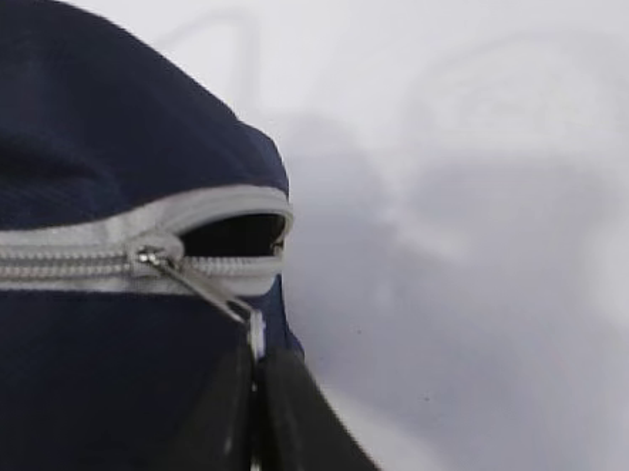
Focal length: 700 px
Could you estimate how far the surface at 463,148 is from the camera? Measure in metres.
0.379
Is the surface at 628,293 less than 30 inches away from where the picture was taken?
yes
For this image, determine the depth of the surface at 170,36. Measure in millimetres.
496
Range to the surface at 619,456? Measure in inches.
10.8
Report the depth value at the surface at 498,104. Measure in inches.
15.6
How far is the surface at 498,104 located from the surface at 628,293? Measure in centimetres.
13.1
